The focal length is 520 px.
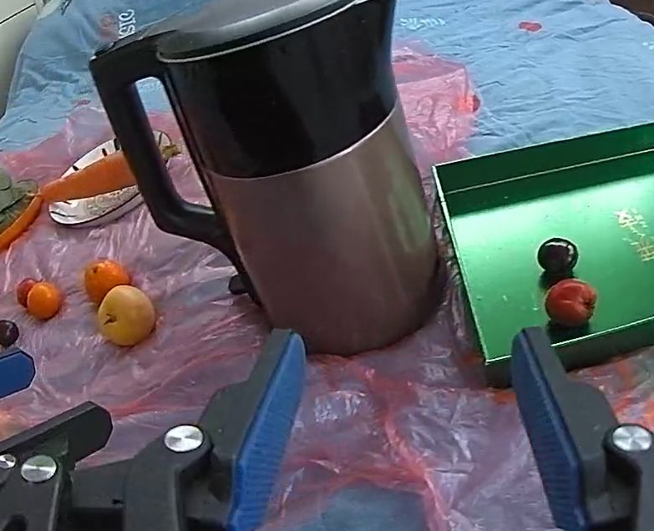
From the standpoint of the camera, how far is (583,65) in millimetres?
586

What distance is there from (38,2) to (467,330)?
2149mm

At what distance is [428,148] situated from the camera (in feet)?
1.543

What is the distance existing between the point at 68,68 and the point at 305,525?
51.50 inches

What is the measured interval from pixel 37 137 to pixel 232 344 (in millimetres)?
778

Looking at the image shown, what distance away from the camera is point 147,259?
488mm

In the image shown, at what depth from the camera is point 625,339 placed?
10.82 inches

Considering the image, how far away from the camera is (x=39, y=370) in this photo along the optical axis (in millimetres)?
420

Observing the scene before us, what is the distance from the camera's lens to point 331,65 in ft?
0.789

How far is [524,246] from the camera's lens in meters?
0.383

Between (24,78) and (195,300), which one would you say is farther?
(24,78)

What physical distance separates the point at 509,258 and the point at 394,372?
13.2 cm

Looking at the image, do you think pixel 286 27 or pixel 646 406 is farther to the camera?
pixel 646 406

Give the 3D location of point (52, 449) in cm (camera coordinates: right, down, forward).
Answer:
(-9.2, 6.2, 14.4)

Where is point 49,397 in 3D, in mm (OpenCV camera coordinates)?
(-246, 120, 395)

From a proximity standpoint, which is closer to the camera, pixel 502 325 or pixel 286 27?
pixel 286 27

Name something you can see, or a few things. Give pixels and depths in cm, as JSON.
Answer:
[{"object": "tall kettle", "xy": [297, 156], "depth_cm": 26.5}, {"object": "green tray", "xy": [640, 156], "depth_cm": 41.7}, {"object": "dark plum", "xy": [558, 256], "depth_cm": 34.1}, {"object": "yellow apple", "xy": [126, 315], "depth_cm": 41.3}]

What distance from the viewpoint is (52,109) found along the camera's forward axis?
1.003 m
